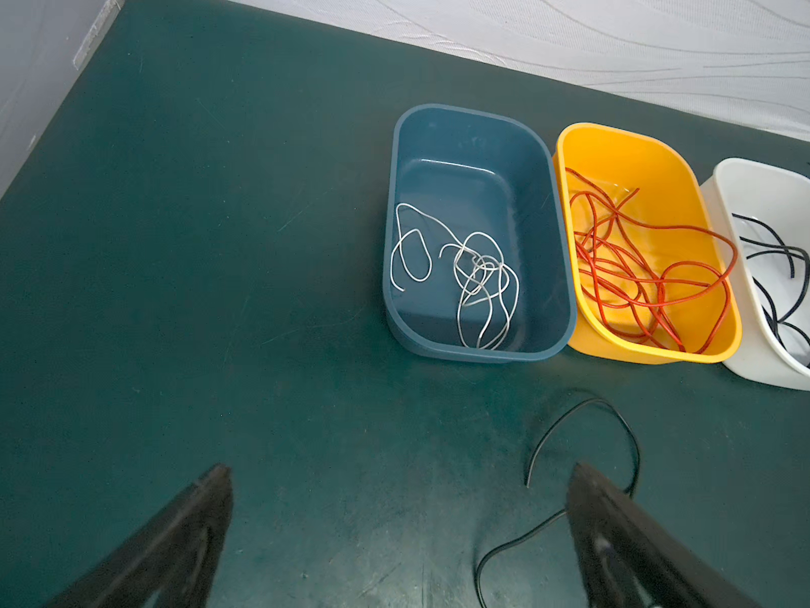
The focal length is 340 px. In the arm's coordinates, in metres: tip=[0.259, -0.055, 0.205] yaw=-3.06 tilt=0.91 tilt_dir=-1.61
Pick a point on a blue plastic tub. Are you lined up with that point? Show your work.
Blue plastic tub: pixel (472, 169)
Where the gripper would land if it went straight down: (355, 471)
Offset right in the picture ≈ 0.123 m
Offset up in the picture ≈ 0.298 m
Picture right, in the arm's axes = (cos(yaw), sin(yaw)) = (cos(-3.06), sin(-3.06)) = (-0.997, -0.082)
Picture up, in the arm's axes = (-sin(yaw), cos(yaw)) = (0.082, -0.997)
Move = offset right × picture right + offset up × picture up = 0.123 × (-0.997, -0.082) + 0.298 × (0.082, -0.997) = (-0.098, -0.307) m
New position = tip + move = (0.259, -0.055) + (-0.098, -0.307) = (0.161, -0.362) m
Length of the move = √((-0.098)² + (-0.307)²) = 0.322 m
Lined up (within 0.02 m)? 0.322 ≥ 0.02, so no
